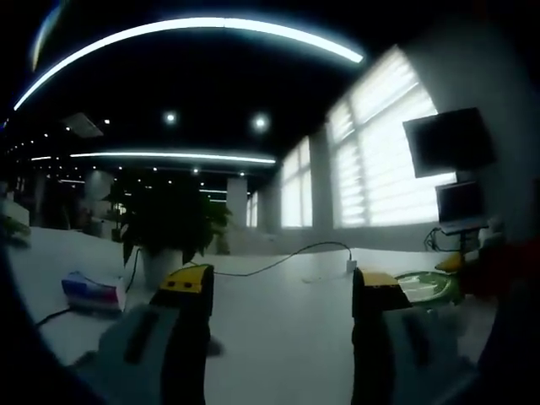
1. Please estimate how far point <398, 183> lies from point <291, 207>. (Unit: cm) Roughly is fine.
254 cm
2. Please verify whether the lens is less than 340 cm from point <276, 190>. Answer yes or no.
no
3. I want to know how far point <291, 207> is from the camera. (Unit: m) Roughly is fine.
3.77 m
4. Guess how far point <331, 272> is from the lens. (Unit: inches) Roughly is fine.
25 in
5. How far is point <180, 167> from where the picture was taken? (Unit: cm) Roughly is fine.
445 cm
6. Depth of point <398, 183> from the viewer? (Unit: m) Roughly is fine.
1.40 m
